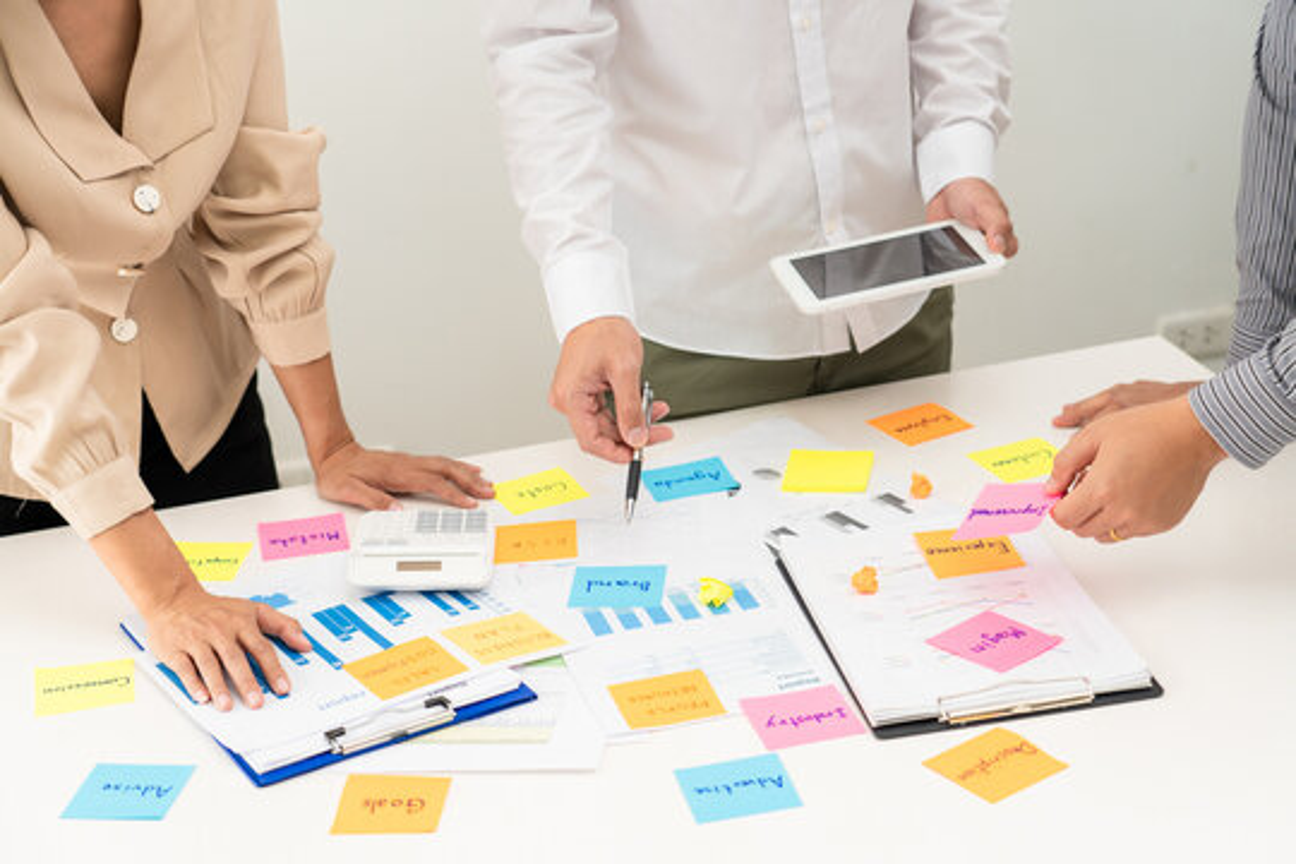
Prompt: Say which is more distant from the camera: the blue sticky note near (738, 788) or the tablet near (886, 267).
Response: The tablet is farther.

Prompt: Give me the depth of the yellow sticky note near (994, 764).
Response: Somewhere near 1.53 m.

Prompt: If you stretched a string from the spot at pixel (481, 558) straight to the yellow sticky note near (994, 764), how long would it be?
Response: Just about 0.47 m.

